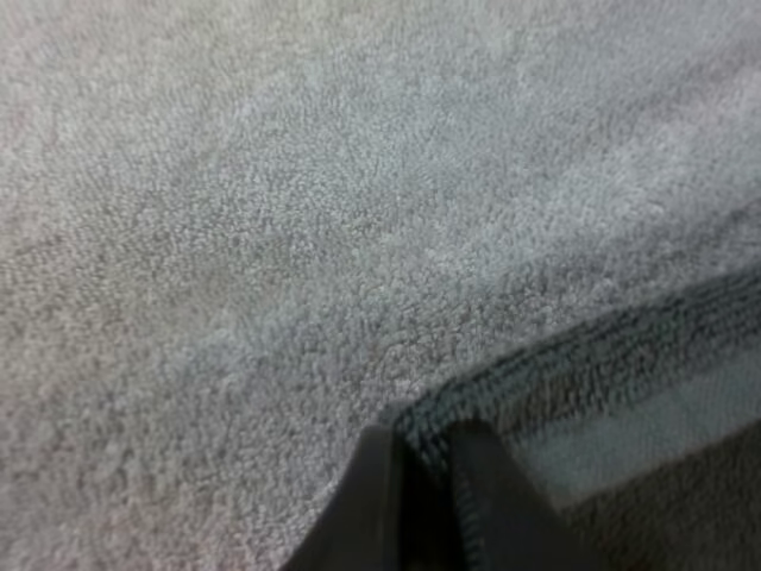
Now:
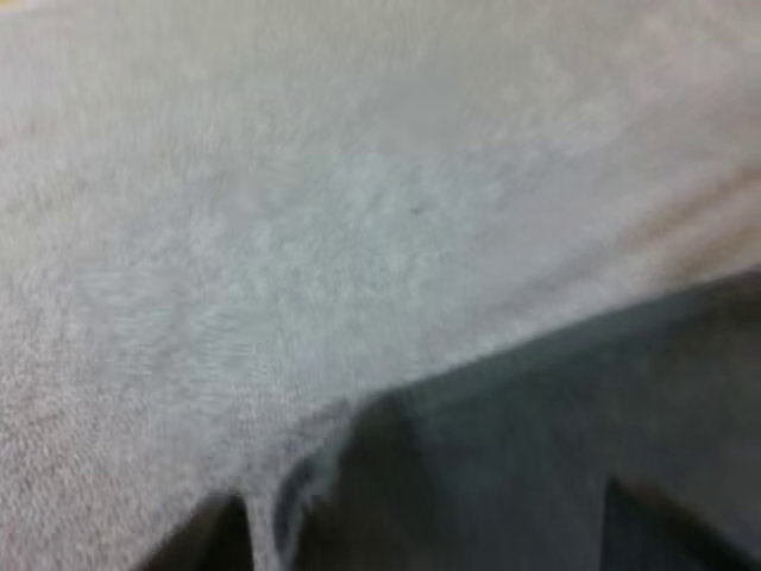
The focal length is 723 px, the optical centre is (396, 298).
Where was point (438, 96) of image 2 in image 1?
out of view
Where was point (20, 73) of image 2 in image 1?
out of view
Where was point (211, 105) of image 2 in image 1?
out of view
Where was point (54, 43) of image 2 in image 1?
out of view
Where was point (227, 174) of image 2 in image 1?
out of view
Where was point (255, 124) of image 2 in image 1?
out of view
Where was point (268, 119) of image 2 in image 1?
out of view
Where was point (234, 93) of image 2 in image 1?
out of view
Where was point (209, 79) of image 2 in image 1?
out of view
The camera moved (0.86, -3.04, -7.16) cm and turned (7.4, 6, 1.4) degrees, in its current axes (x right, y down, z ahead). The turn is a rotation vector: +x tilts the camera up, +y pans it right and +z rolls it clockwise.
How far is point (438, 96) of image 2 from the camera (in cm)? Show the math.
In image 1: out of view, so can't triangulate
Depth by eye ~ 38.4 cm
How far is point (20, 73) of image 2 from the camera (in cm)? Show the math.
In image 1: out of view, so can't triangulate
Depth by eye ~ 31.6 cm
